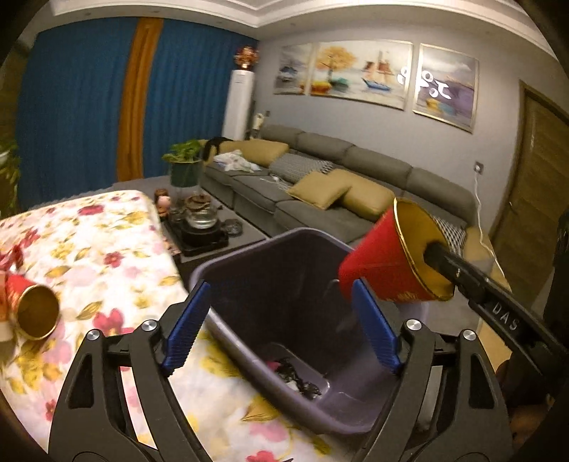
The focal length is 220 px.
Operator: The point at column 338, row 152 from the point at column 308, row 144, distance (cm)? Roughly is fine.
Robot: Around 39 cm, point to point.
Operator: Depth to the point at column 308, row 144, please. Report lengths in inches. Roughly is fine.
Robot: Depth: 88 in.
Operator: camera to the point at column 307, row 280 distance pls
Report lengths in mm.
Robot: About 357 mm.
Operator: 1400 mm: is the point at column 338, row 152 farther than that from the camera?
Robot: Yes
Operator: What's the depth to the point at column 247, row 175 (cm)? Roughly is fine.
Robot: 206 cm from the camera.
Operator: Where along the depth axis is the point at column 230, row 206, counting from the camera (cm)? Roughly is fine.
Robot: Depth: 212 cm.
